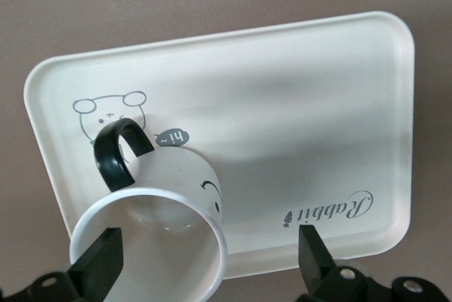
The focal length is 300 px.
Operator: With two side-by-side cameras at this spot, which would have the smaller pixel offset between views: the cup or the black handle?
[A] the black handle
[B] the cup
Robot: B
Operator: Say the black handle is blown rightward. Does it drift toward the middle or the edge of the image?
[A] the middle
[B] the edge
Robot: A
Operator: If the robot grabbed at the view's centre and missed the black handle, which way should the next attempt move, right or left?
[A] left
[B] right
Robot: A
